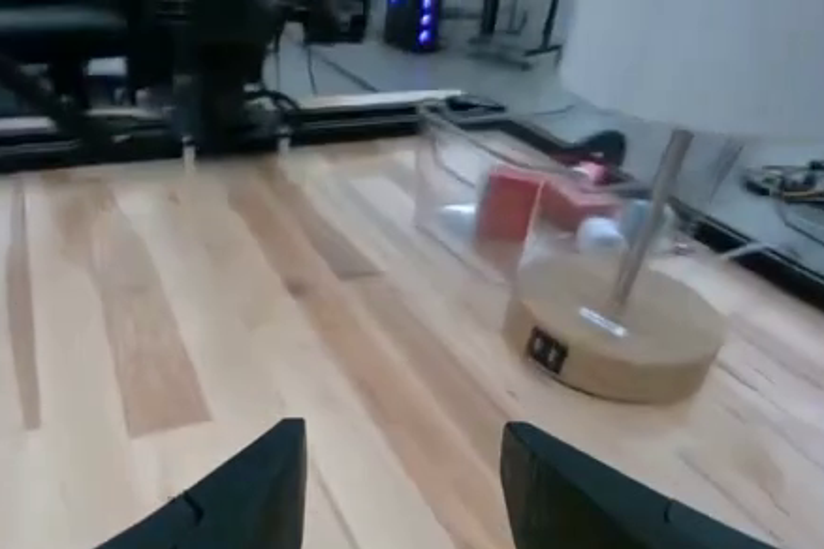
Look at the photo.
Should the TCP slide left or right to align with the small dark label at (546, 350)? right
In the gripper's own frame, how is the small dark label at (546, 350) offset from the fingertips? right: 117 mm, down: 90 mm, forward: 277 mm
